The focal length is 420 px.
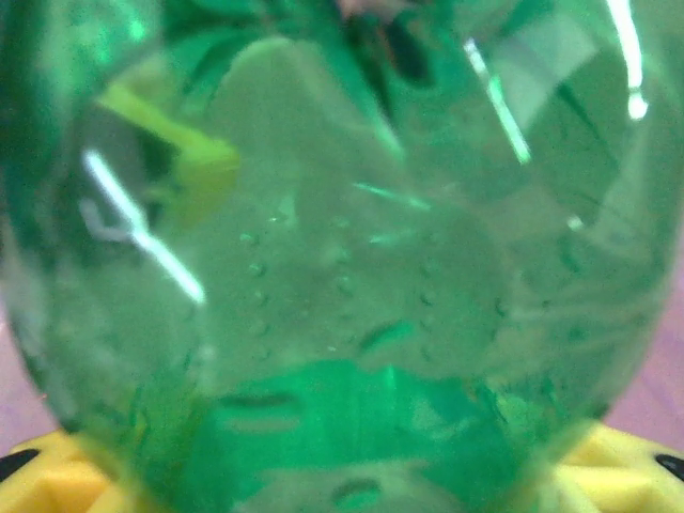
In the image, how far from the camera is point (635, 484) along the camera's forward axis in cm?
5.8

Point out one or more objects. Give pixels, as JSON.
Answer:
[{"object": "green bottle", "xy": [342, 278]}]

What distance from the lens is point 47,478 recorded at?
60 mm
